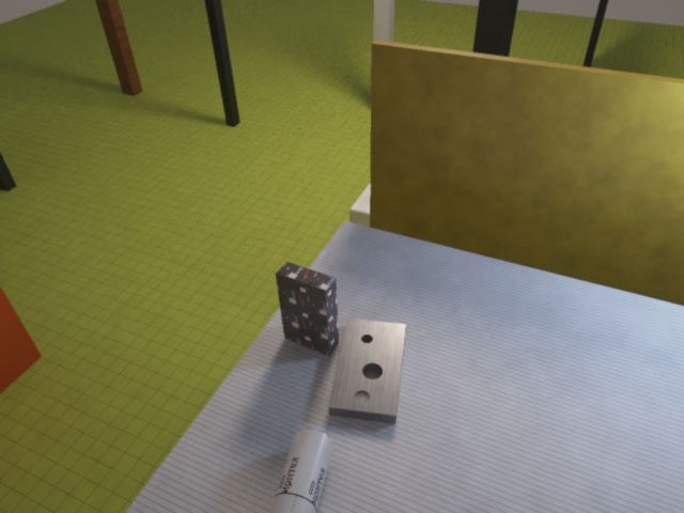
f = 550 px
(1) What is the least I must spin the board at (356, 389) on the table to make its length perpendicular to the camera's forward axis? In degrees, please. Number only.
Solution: 81
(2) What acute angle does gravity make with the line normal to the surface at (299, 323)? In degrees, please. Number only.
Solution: 90
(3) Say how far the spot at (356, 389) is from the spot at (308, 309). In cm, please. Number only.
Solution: 14
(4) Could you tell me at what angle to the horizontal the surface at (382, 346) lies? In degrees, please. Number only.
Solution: 0
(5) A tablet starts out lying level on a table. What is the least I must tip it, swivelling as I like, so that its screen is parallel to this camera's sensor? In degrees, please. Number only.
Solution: 50
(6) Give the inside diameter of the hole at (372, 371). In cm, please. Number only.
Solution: 3
